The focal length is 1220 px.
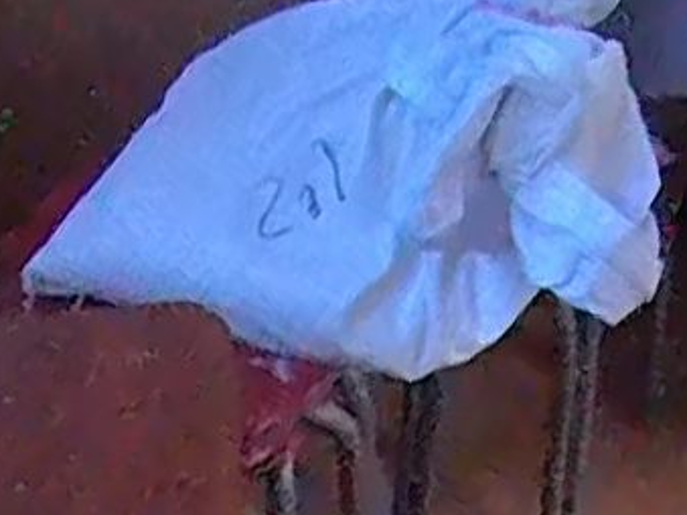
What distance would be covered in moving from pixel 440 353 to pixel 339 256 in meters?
0.100

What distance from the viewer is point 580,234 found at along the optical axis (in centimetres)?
73.5

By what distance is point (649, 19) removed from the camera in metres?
0.917

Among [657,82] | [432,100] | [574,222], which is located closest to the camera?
[574,222]

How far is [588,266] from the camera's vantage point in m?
0.738

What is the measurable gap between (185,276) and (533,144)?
0.923ft

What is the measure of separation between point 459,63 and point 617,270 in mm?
183

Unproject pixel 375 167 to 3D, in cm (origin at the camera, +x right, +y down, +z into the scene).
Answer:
(2.2, -6.2, 83.8)

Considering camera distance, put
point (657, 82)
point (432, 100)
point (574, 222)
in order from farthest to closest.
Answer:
1. point (657, 82)
2. point (432, 100)
3. point (574, 222)

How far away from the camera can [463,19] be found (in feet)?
2.692

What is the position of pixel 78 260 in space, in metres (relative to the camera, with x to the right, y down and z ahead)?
(-0.189, 0.002, 0.872)

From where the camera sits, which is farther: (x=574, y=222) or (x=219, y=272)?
(x=219, y=272)

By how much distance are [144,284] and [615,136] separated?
348mm

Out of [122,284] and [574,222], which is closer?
[574,222]

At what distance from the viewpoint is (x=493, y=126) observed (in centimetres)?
73.7

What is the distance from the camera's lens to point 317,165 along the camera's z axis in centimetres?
85.0

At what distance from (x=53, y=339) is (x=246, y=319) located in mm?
350

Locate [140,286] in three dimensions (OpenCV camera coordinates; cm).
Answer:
(-14.5, 2.1, 87.9)

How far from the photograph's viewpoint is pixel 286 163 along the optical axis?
852 mm

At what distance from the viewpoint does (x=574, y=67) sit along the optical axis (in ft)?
2.438

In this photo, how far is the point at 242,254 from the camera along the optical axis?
34.18 inches

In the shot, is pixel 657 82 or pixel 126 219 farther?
pixel 657 82

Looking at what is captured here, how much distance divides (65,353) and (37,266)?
30.0 centimetres
